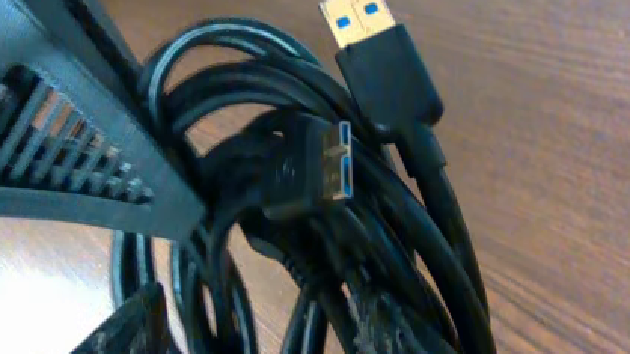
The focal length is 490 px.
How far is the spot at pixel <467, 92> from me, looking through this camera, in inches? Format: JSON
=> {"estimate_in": 13.4}
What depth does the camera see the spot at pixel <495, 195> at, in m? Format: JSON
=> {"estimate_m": 0.301}
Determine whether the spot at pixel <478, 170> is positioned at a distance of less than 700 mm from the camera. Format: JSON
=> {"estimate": true}
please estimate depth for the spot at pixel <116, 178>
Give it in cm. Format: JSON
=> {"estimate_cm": 12.9}
